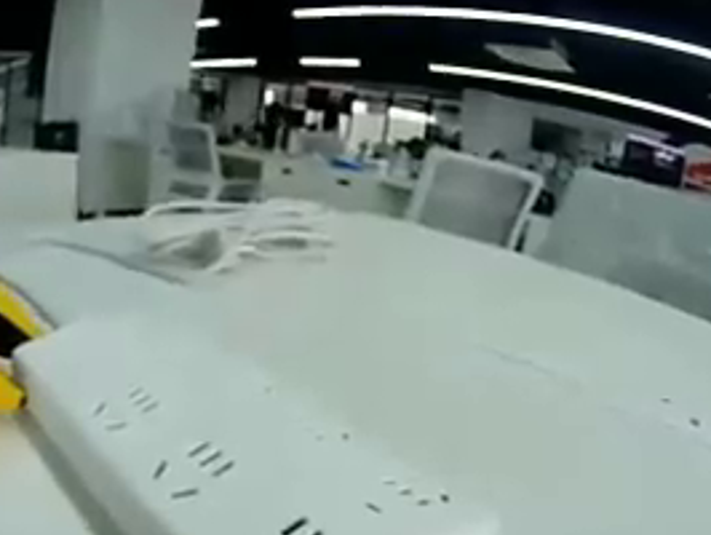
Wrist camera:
**Question:** Identify whichever of the spot at pixel (265, 188) and the spot at pixel (151, 121) lies farther from the camera. Answer in a sentence.
**Answer:** Of the spot at pixel (265, 188) and the spot at pixel (151, 121), the more distant from the viewpoint is the spot at pixel (151, 121).

**Question:** Work out whether the spot at pixel (442, 46) or the spot at pixel (102, 62) is the more distant one. Answer in a sentence.
**Answer:** Of the spot at pixel (442, 46) and the spot at pixel (102, 62), the one with the larger depth is the spot at pixel (442, 46).

**Question:** What distance separates the spot at pixel (634, 357) from the camera? Answer in a sentence.
**Answer:** Relative to the camera, the spot at pixel (634, 357) sits at a depth of 0.48 metres.

**Question:** Which is the closer of the two, the spot at pixel (327, 105) or the spot at pixel (701, 359)? Answer in a sentence.
**Answer:** Between the spot at pixel (327, 105) and the spot at pixel (701, 359), the one closer to the camera is the spot at pixel (701, 359).

